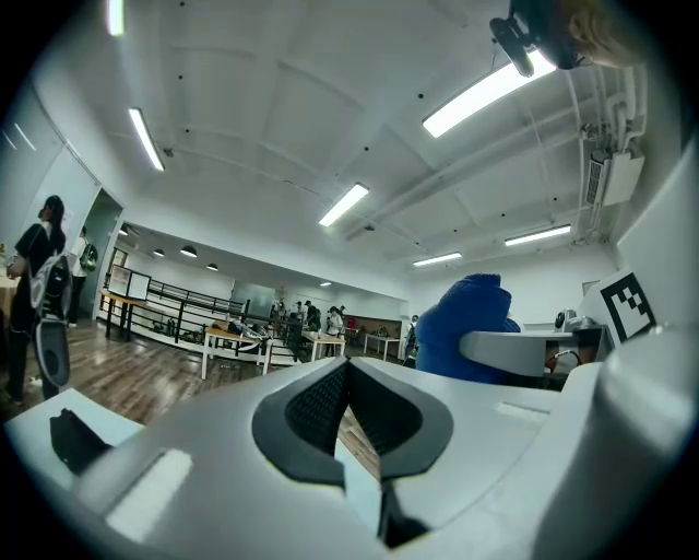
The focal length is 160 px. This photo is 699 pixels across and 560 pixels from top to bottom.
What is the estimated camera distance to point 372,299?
5773 mm

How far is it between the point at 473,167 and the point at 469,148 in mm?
304

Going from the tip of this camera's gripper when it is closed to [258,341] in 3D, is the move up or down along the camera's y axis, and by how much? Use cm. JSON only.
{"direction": "down", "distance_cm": 87.3}

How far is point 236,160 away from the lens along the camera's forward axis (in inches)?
90.69

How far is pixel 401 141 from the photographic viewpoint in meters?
1.860

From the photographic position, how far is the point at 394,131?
172.4 centimetres

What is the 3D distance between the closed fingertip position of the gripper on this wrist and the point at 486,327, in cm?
11.0

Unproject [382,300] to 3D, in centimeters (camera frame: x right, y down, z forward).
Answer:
(122.4, 81.9, 580.6)

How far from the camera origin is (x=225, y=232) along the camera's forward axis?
2.965 metres

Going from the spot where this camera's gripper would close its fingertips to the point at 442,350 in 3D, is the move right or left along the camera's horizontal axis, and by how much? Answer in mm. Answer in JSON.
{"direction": "right", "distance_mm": 80}

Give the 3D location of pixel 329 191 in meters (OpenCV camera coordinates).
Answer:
(-0.383, -1.691, 3.033)

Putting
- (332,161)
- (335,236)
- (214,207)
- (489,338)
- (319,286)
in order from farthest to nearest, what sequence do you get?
(319,286)
(335,236)
(214,207)
(332,161)
(489,338)

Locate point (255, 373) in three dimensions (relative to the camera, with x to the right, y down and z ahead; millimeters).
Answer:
(-1630, 1675, 2407)

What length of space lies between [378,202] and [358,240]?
1.528m

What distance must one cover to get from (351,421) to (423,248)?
4045 mm

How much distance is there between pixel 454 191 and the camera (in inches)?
91.46

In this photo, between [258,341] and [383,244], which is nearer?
[258,341]

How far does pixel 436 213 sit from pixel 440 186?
2.742 feet

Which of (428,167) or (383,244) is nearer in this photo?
(428,167)

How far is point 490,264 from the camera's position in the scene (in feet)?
11.725

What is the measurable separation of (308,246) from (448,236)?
11.116 feet

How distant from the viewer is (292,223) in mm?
3791

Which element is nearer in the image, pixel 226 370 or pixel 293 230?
pixel 226 370

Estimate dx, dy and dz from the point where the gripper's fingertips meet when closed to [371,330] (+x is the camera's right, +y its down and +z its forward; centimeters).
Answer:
(82.3, 186.6, 561.0)

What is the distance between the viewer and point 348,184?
2.797 meters

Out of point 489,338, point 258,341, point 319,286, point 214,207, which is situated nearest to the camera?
point 489,338

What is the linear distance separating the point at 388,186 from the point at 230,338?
3470mm
